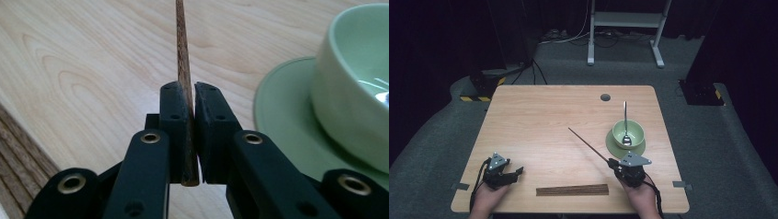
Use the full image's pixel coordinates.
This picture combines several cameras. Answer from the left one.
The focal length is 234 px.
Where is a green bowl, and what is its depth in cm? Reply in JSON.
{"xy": [356, 99], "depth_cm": 11.7}
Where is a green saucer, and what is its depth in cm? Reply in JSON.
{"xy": [286, 99], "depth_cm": 19.0}
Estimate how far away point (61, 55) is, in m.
0.23
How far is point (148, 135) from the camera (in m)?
0.07
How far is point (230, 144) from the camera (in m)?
0.07
